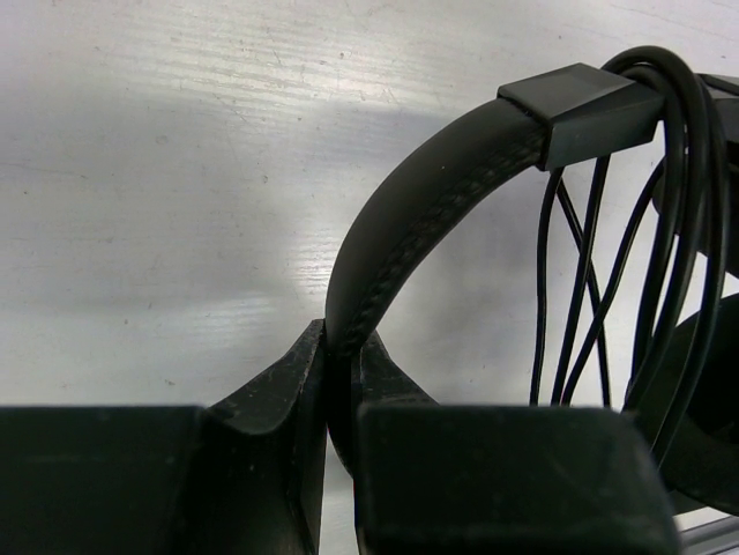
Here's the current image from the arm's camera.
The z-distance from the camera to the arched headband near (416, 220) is 9 centimeters.
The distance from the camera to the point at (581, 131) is 9 centimeters.
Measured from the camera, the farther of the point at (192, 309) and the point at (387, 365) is the point at (192, 309).
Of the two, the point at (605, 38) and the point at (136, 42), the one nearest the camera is the point at (136, 42).
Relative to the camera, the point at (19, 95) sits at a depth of 15 centimeters.
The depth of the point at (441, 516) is 3 centimeters.
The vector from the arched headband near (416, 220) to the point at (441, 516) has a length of 7 centimeters.
